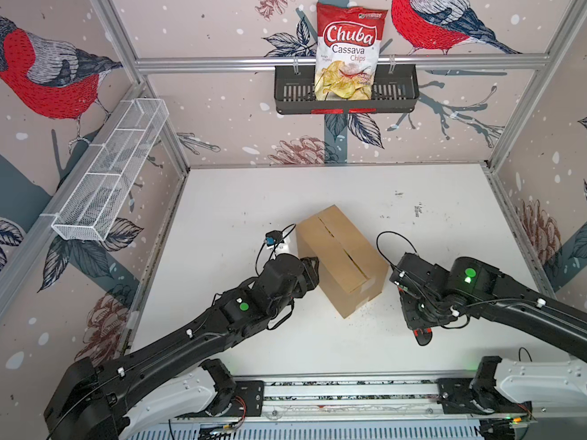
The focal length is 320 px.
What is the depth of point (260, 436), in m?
0.706
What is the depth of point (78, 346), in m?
0.764
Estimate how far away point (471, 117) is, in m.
1.131
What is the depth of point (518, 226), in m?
1.117
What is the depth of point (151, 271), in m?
1.018
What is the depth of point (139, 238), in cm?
99.9
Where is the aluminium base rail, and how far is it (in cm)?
(290, 411), 73.2 cm
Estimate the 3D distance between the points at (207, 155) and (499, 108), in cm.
105.0
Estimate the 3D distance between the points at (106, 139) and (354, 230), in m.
0.660
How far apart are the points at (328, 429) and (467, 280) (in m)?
0.490
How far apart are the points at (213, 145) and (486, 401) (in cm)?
110.6
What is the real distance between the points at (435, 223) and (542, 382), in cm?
56.4
